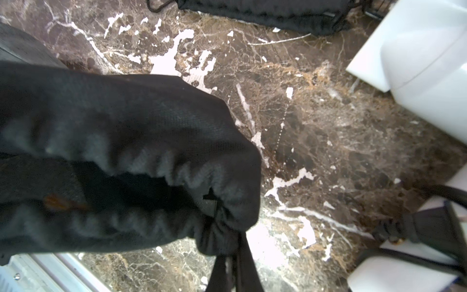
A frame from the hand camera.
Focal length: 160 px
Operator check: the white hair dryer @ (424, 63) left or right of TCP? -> That's right.
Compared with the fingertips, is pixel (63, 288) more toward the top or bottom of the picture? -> Pixel (63, 288) is closer to the bottom edge than the fingertips.
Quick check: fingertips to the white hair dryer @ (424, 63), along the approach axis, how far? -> 2.2 in from the fingertips.
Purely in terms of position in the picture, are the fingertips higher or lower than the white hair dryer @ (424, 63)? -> The fingertips are lower in the picture.
